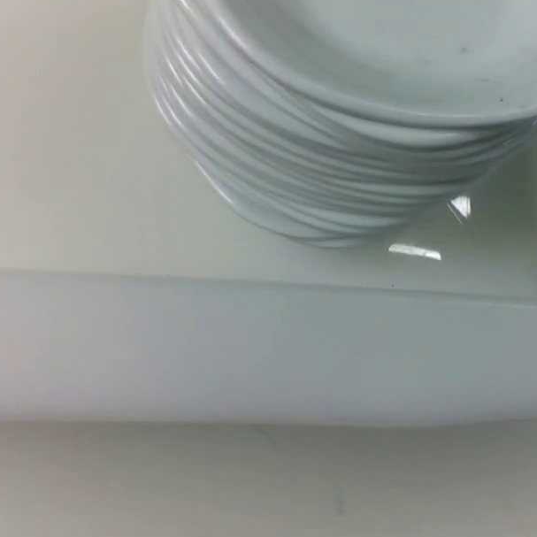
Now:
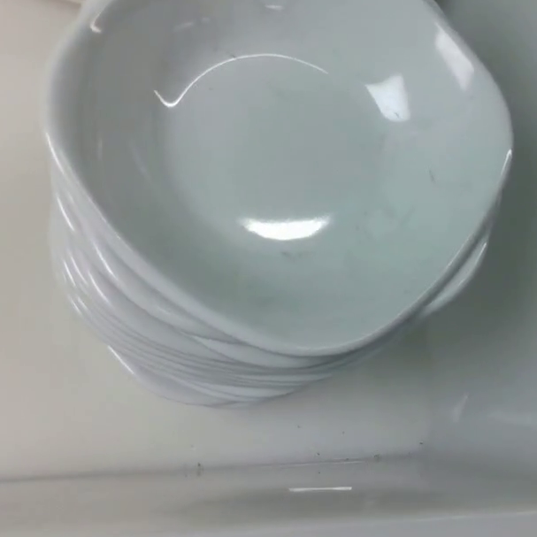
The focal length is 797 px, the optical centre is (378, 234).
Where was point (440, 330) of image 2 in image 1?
out of view
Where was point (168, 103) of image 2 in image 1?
out of view
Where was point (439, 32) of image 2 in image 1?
out of view
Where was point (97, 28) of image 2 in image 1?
out of view
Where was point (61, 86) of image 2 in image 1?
out of view
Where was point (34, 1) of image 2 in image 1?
out of view
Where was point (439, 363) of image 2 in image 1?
out of view
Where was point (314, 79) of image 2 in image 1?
out of view
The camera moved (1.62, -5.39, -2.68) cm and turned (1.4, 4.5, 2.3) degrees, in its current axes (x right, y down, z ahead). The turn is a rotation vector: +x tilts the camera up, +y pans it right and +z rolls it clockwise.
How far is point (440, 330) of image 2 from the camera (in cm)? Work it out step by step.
In image 1: out of view, so can't triangulate
Estimated depth ≈ 36.6 cm
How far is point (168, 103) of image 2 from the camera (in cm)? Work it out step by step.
In image 1: out of view, so can't triangulate
Estimated depth ≈ 24.3 cm
